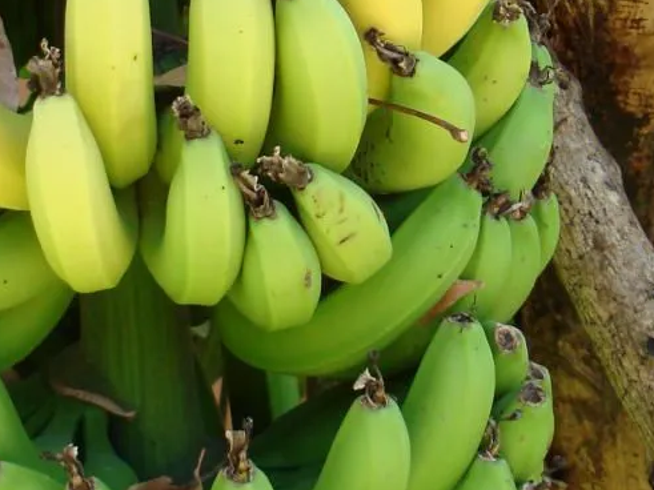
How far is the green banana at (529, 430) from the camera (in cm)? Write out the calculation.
Edges: (530, 368), (539, 478)
Real span ≈ 5.8 cm
Span in the image = √((539 - 530)² + (478 - 368)²) = 110 px
Focal length ≈ 1710 px
Distance from the camera = focal length · real span / span in the image = 1710 · 5.8 / 110 = 90.2 cm
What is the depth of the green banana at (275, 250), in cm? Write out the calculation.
Edges: (263, 184), (254, 325)
Real span ≈ 6.3 cm
Span in the image = √((263 - 254)² + (325 - 184)²) = 141 px
Distance from the camera = focal length · real span / span in the image = 1710 · 6.3 / 141 = 76.4 cm
